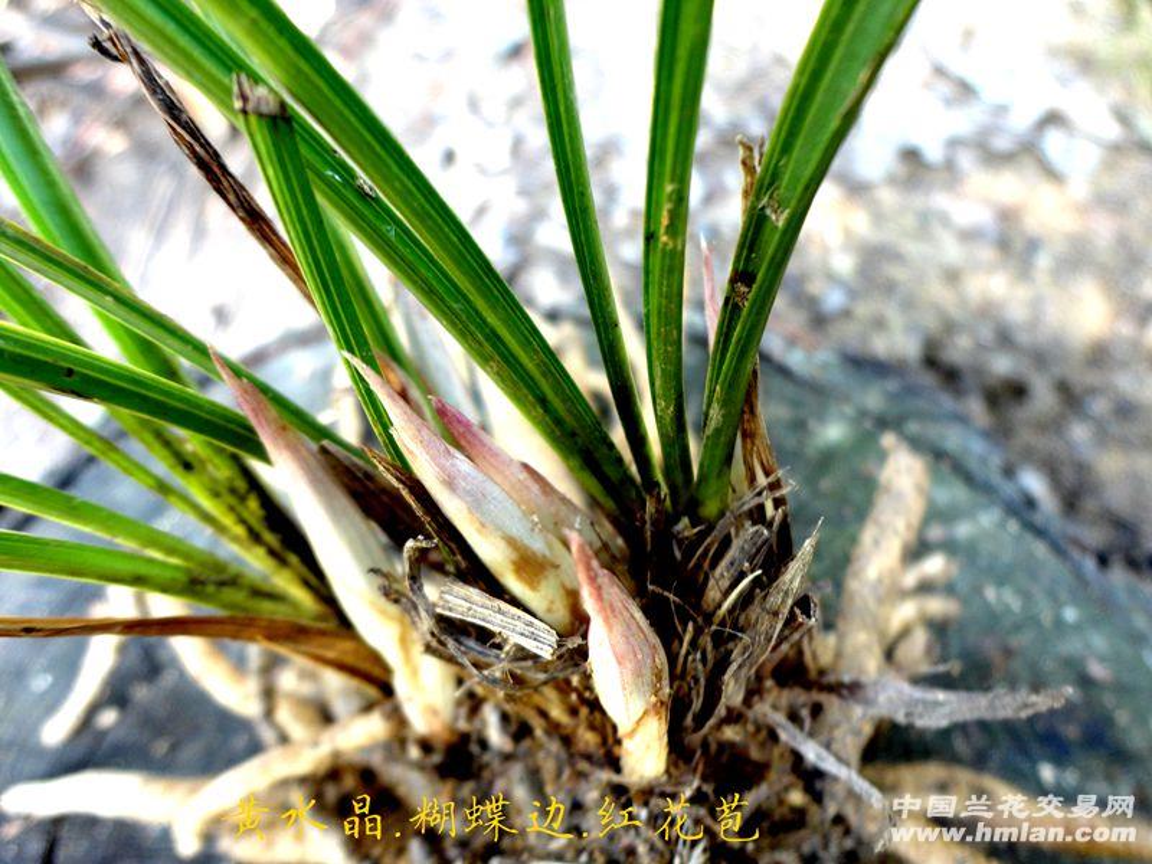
depth at point 542,378	6.5 in
farther target (point 249,533, point 379,236)	point 249,533
point 661,255 to the green grass blade at 310,241 straight line	1.6 in
point 661,255 z distance from camera	6.0 in
the green grass blade at 310,241 distance from viewpoint	5.6 in
distance from point 542,378 to point 379,236	1.2 in
